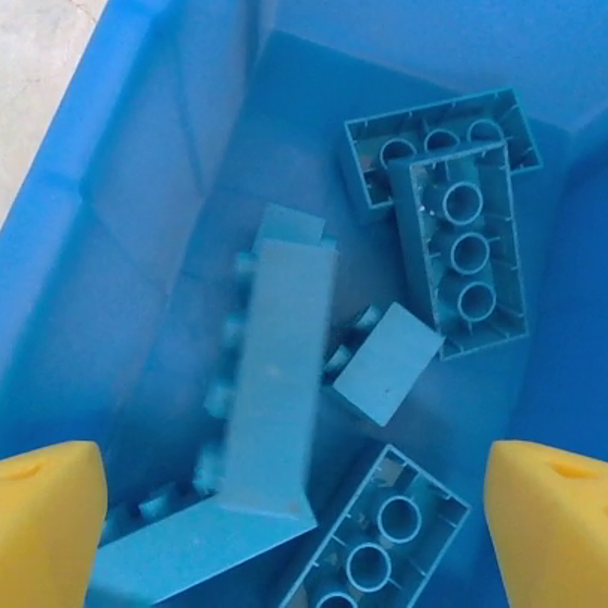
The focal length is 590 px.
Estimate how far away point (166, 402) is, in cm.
19.4
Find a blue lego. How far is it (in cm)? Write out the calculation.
Position in the image: (453, 197)
Edges: (446, 154), (476, 350)
Apparent span = √((476 − 446)² + (350 − 154)²) = 198 px
True span ≈ 6.3 cm
Depth = focal length × true span ÷ apparent span = 590 × 6.3 ÷ 198 = 18.8 cm
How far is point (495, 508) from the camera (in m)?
0.090
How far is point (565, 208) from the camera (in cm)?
21.6
